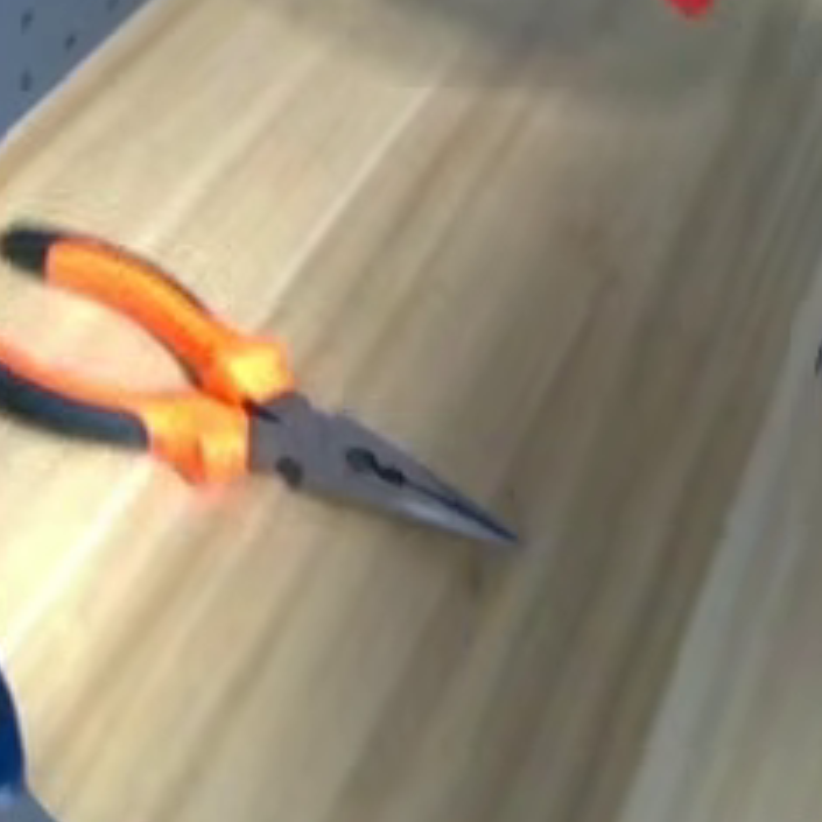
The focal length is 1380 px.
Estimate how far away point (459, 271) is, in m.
0.402
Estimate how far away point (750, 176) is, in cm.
44.3
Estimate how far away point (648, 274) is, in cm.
41.0
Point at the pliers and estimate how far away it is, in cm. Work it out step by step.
Position in the image: (243, 421)
Edges: (196, 482), (254, 336)
Size in pixels = √((254 − 196)² + (482 − 336)²) = 157 px
Real size ≈ 4.2 cm
Depth = focal length × real size ÷ size in pixels = 1380 × 4.2 ÷ 157 = 36.9 cm
